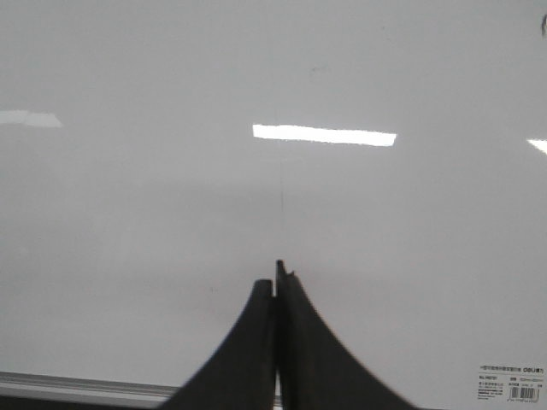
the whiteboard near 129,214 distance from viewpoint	12.3 in
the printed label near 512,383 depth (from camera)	12.4 in
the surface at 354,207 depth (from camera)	12.1 in
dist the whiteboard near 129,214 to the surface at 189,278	2.6 in
